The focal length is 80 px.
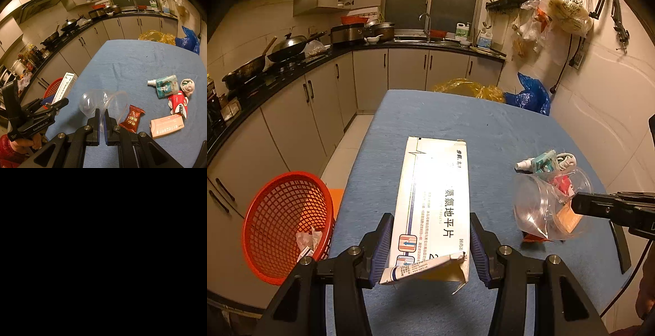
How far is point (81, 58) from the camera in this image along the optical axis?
44.86 inches

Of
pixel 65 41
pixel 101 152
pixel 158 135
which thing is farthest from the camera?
pixel 65 41

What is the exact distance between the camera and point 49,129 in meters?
0.259

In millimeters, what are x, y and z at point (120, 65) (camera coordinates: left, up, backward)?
(-75, 83, -359)

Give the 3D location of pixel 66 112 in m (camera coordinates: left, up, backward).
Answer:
(0.147, -0.110, -0.293)

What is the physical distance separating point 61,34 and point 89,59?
2.538ft

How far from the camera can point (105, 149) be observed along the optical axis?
179mm

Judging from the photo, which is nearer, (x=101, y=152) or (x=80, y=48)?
(x=101, y=152)

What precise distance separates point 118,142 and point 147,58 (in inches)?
14.93

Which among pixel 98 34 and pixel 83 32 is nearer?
pixel 83 32

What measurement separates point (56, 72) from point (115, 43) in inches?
28.42

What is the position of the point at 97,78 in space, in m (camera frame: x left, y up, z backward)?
(0.024, 0.021, -0.350)

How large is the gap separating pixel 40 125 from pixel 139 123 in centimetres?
23.3

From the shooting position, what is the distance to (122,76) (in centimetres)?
31.9

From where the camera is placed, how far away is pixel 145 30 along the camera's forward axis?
110.8 cm

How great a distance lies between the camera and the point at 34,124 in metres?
0.092

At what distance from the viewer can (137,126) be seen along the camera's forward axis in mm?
195

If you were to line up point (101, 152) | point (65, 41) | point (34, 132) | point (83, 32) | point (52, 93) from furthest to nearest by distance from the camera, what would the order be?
point (83, 32) > point (65, 41) > point (52, 93) > point (101, 152) > point (34, 132)

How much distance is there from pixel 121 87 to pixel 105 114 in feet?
0.632

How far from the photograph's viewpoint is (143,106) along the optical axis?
224 mm

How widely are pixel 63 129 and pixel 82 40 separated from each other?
115.5 centimetres

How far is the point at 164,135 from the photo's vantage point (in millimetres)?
148
